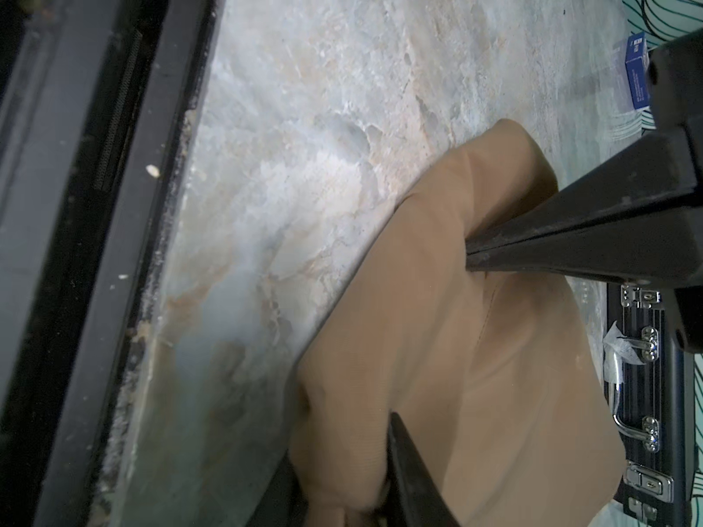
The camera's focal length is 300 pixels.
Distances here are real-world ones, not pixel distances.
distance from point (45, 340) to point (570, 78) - 41.4 centimeters
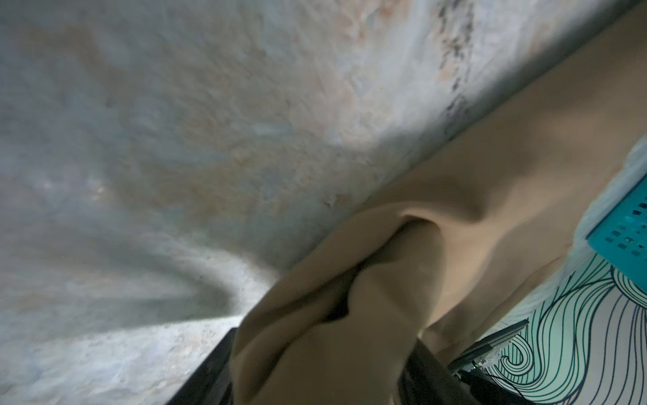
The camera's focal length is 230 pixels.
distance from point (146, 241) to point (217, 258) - 2.2 centimeters
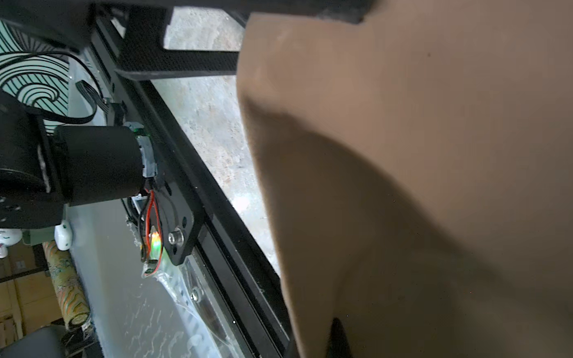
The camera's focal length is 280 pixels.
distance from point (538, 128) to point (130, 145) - 27.8 centimeters
